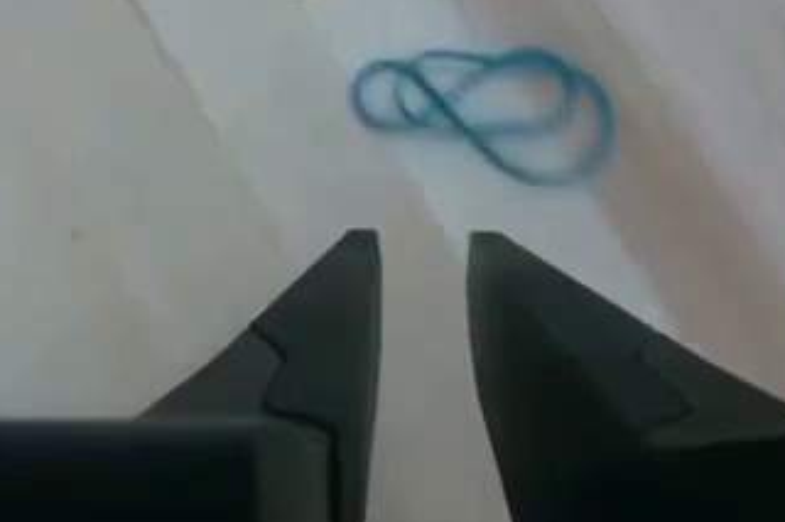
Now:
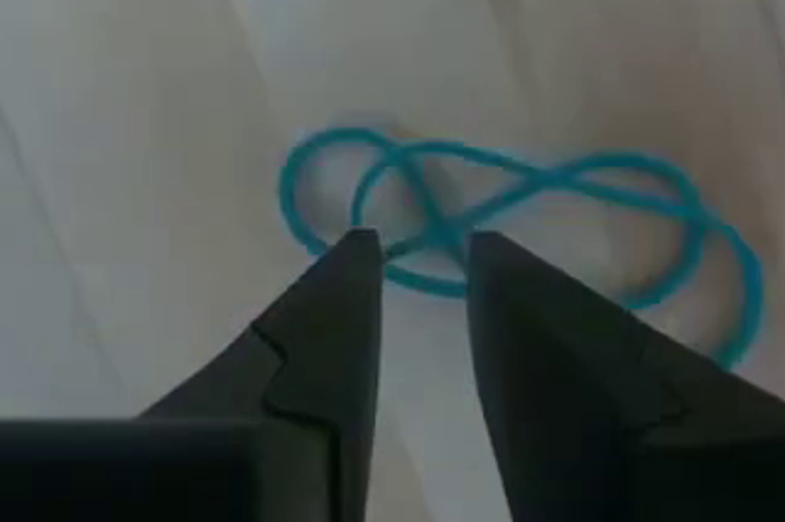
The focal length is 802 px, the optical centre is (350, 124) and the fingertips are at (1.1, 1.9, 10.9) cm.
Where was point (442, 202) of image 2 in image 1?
[437, 88]
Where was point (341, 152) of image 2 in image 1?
[380, 77]
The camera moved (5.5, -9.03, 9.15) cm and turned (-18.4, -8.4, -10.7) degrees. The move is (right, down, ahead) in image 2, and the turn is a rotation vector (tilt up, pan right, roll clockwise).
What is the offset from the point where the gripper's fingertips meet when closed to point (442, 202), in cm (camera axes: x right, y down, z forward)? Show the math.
Match in image 1: (437, 88)
Lens distortion: small
Without the rotation = (437, 88) rotated by (18.4, 8.4, 10.7) degrees = (601, -156)
Disparity in y = -156 - 202 = -358 px
Pixels from centre = -156 - 124 = -280 px
Depth = (focal length * move down - pixels from centre * move ahead) / disparity = (802 * (-9.03) - (-280) * 9.15) / (-358) = (-7242.06 - (-2562)) / (-358) = -4680.06 / (-358) = 13.1 cm
Right of the camera = (x - centre x) * depth / focal length = (442 - 350) * 13.1 / 802 = 1.5 cm
Down from the camera = (y - centre y) * depth / focal length = (202 - 124) * 13.1 / 802 = 1.3 cm
From the fingertips = (right, down, depth) - fingertips = (1.5, 1.3, 13.1) - (1.1, 1.9, 10.9) = (0.4, -0.6, 2.2) cm
Between the fingers? no
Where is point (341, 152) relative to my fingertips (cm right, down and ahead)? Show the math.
Match in image 1: (380, 77)
Lens distortion: small
Without the rotation = (380, 77) rotated by (18.4, 8.4, 10.7) degrees = (541, -179)
Disparity in y = -179 - 152 = -331 px
Pixels from centre = -179 - 124 = -303 px
Depth = (focal length * move down - pixels from centre * move ahead) / disparity = (802 * (-9.03) - (-303) * 9.15) / (-331) = (-7242.06 - (-2772.45)) / (-331) = -4469.61 / (-331) = 13.5 cm
Right of the camera = (x - centre x) * depth / focal length = (341 - 350) * 13.5 / 802 = -0.2 cm
Down from the camera = (y - centre y) * depth / focal length = (152 - 124) * 13.5 / 802 = 0.5 cm
From the fingertips = (right, down, depth) - fingertips = (-0.2, 0.5, 13.5) - (1.1, 1.9, 10.9) = (-1.3, -1.4, 2.6) cm
Between the fingers? no
